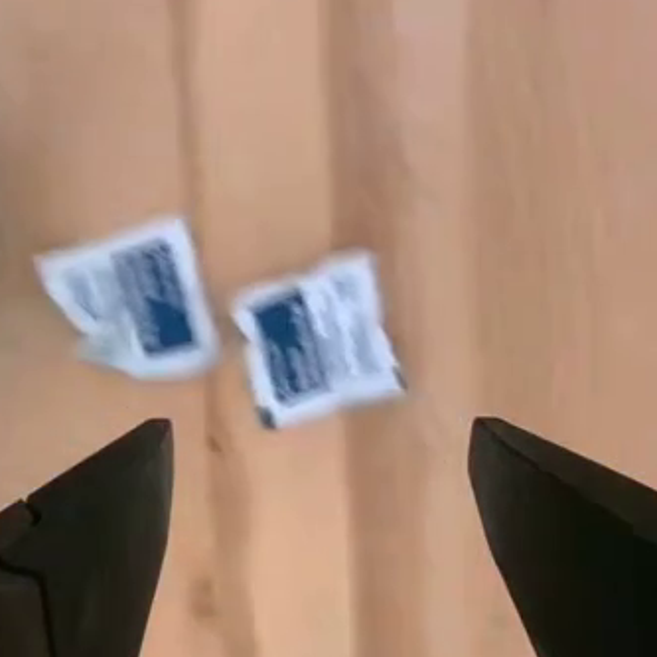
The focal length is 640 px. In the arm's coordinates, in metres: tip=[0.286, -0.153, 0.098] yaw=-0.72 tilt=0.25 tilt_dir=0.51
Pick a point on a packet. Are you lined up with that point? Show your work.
Packet: pixel (322, 367)
Spot straight below the gripper: (268, 354)
Offset right in the picture ≈ 0.017 m
Offset up in the picture ≈ -0.005 m
Picture right, in the arm's axes = (cos(yaw), sin(yaw)) = (cos(-0.72), sin(-0.72)) = (0.752, -0.659)
Picture up, in the arm's axes = (-sin(yaw), cos(yaw)) = (0.659, 0.752)
Move = offset right · picture right + offset up · picture up = 0.017 · (0.752, -0.659) + (-0.005) · (0.659, 0.752) = (0.009, -0.015) m
Goal = tip + move = (0.286, -0.153) + (0.009, -0.015) = (0.295, -0.168) m
Length of the move = √(0.009² + (-0.015)²) = 0.017 m
Lined up (within 0.02 m)? 0.017 < 0.02, so yes
